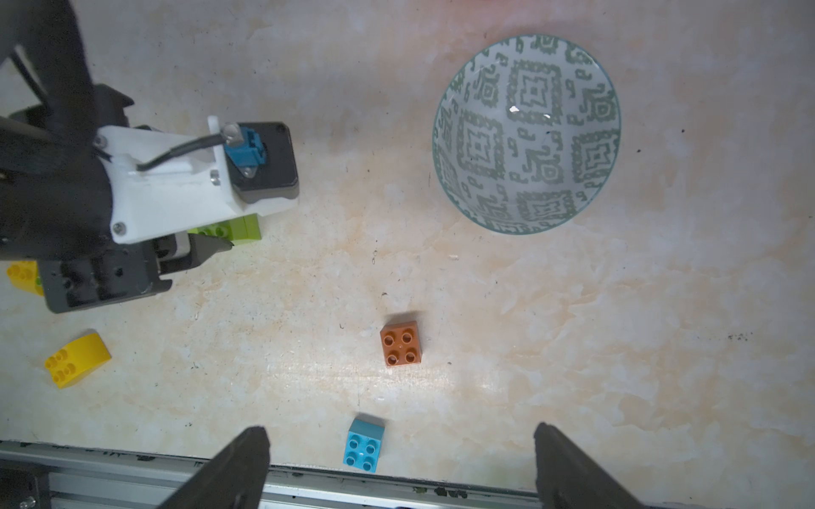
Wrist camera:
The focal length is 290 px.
> Is 'go left' good advice for getting the gripper to the metal rail at (132, 467), judging by the camera view?
yes
> If you flipped this picture across its vertical axis, on which side of the blue brick at (364, 444) would the metal rail at (132, 467) be: right or left?
right
